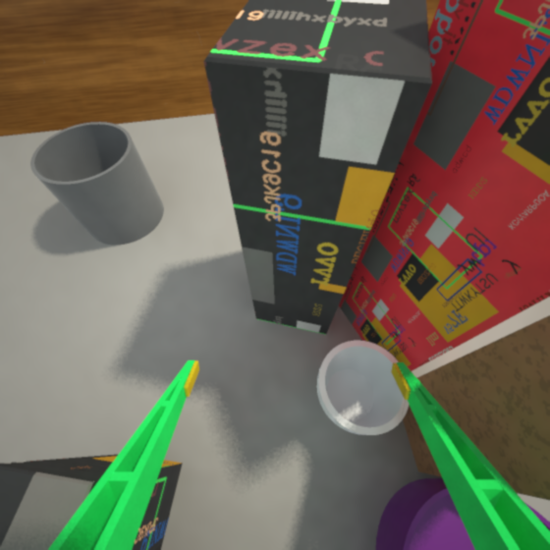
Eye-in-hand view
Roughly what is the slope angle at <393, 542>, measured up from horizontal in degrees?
89

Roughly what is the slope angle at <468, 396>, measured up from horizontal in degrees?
90

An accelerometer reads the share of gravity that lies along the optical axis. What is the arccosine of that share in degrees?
30

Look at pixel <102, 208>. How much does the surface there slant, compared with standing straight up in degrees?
0

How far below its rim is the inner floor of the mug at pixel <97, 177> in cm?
7

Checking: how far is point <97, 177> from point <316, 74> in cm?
20

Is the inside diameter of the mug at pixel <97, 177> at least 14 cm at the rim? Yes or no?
no

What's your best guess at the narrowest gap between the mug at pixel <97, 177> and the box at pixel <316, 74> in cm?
12

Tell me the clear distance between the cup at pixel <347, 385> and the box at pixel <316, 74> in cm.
2

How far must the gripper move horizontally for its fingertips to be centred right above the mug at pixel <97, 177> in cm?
23

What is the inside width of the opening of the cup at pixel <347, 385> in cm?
4

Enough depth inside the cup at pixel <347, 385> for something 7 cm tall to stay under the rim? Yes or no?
no

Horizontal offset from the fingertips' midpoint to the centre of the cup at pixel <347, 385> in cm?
4

